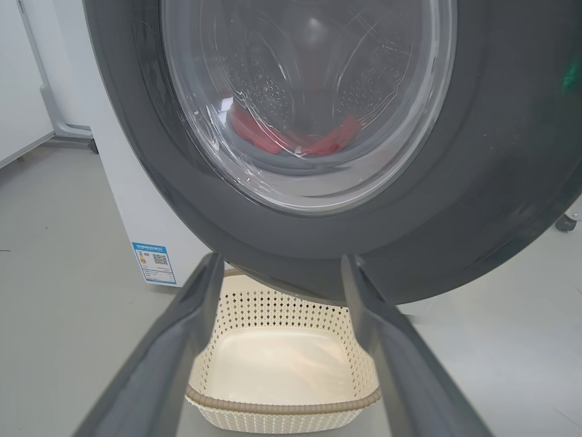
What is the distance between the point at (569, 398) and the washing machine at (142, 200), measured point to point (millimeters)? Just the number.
821
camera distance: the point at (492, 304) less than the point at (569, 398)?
nope
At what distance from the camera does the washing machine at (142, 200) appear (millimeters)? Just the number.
479
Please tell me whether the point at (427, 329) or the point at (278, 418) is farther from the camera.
point at (427, 329)
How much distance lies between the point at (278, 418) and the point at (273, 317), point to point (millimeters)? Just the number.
215
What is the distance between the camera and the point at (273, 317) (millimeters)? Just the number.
540
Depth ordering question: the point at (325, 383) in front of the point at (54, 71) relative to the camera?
yep
